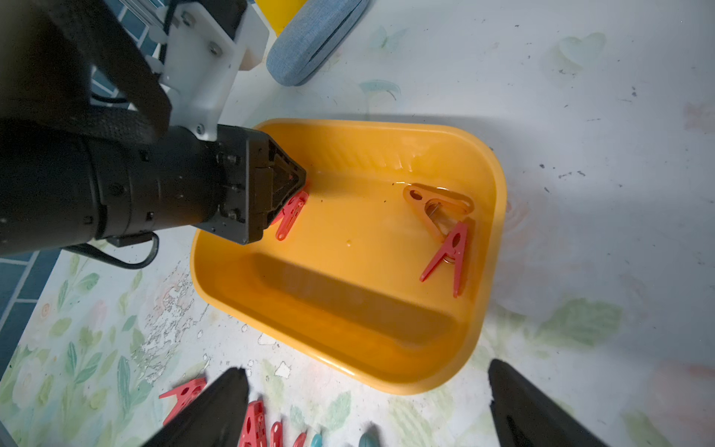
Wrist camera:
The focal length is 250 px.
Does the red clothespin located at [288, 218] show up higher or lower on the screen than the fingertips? higher
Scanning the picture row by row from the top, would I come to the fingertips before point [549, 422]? yes
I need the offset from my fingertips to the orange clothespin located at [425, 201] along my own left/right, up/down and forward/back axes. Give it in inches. right 2.2 / up 0.4 / forward 5.8
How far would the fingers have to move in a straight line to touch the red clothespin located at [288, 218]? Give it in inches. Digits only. 8.1
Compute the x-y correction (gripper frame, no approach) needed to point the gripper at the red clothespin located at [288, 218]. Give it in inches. left 3.2 / down 0.9
